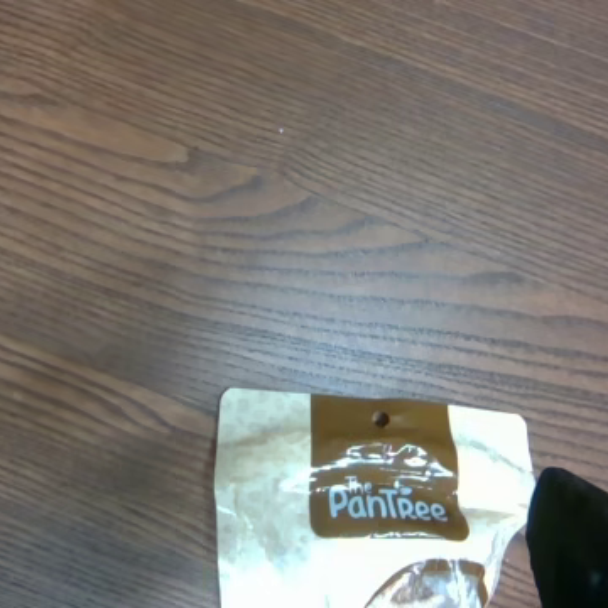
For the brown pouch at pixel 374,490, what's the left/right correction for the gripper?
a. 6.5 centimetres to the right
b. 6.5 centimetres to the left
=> a. 6.5 centimetres to the right
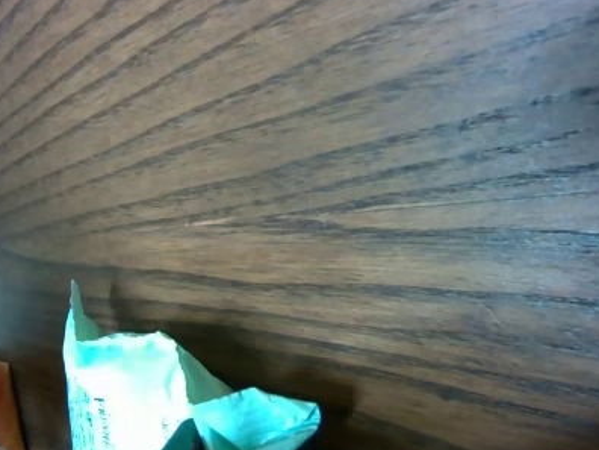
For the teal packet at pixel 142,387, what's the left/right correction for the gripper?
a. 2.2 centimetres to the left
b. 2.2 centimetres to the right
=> a. 2.2 centimetres to the left
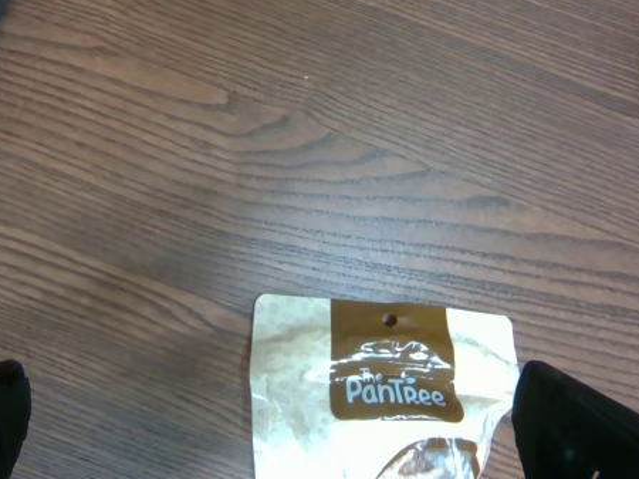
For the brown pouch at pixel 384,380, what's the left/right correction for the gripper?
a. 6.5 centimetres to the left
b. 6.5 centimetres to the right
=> b. 6.5 centimetres to the right
